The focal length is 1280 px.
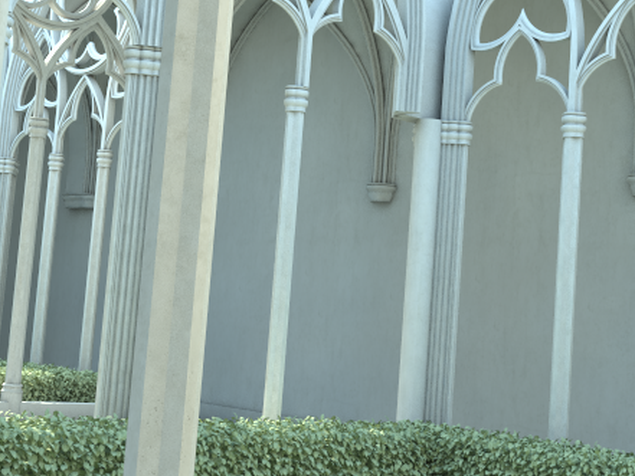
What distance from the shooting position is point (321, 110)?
21.2m

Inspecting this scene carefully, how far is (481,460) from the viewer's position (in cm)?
1169

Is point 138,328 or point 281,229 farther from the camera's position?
point 281,229

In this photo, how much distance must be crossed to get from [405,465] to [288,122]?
3.37m

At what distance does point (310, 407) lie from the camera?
20681mm

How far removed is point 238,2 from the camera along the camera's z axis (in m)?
17.3

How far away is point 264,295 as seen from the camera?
855 inches

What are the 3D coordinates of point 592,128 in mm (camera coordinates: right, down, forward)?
(3701, -1486, 17456)

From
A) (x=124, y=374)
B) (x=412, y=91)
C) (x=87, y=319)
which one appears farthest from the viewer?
(x=87, y=319)

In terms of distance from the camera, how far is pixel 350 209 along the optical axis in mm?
20504

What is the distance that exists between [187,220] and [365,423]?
8951mm

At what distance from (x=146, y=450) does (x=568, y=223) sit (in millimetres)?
9767

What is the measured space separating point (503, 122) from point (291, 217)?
281 inches

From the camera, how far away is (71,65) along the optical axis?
15972mm

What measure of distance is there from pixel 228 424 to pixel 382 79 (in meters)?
10.5

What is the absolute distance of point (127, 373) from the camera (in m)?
10.7

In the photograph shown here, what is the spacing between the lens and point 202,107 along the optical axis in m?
3.29

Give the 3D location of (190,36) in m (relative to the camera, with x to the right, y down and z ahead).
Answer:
(-0.33, -0.53, 3.31)

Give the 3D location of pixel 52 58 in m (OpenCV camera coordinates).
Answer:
(-3.31, -2.25, 15.72)

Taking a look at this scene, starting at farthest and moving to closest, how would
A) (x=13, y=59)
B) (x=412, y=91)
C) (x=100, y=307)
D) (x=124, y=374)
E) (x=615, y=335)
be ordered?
(x=100, y=307)
(x=13, y=59)
(x=615, y=335)
(x=412, y=91)
(x=124, y=374)

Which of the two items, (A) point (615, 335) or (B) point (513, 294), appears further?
(B) point (513, 294)

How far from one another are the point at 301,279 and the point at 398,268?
82.8 inches
